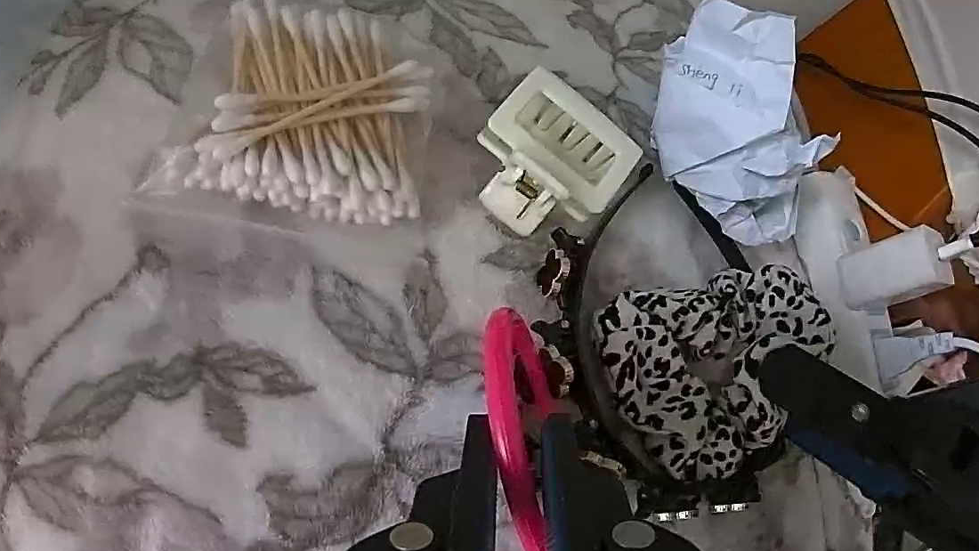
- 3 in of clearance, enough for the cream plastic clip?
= yes
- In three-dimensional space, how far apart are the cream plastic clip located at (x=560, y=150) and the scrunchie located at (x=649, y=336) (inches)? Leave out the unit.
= 2.8
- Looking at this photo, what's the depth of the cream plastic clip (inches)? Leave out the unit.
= 7.3
